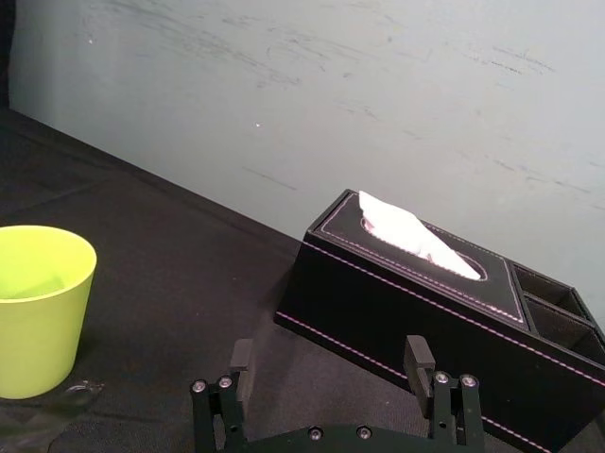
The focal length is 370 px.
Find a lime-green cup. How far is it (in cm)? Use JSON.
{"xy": [39, 308], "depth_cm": 17.1}
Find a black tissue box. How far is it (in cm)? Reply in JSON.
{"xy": [424, 301], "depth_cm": 26.5}
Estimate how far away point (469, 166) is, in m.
0.598
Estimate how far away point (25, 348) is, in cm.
18.2
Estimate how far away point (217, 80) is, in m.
0.688
